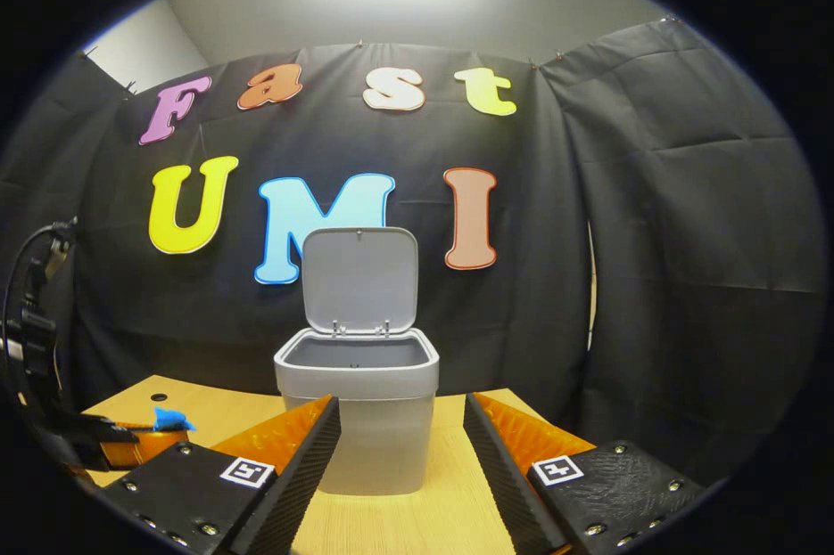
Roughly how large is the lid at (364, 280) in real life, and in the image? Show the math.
Real size: about 19.1 cm
Opposite edges: (302, 280), (417, 280)
Apparent size = 417 - 302 = 115 px
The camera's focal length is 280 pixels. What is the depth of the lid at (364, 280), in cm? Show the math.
Depth = focal length * real size / apparent size = 280 * 19.1 / 115 = 46.5 cm
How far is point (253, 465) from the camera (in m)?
0.064
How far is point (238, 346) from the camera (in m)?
0.646
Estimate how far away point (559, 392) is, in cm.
71.7
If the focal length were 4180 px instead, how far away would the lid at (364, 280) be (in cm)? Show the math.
Depth = focal length * real size / apparent size = 4180 * 19.1 / 115 = 694.2 cm
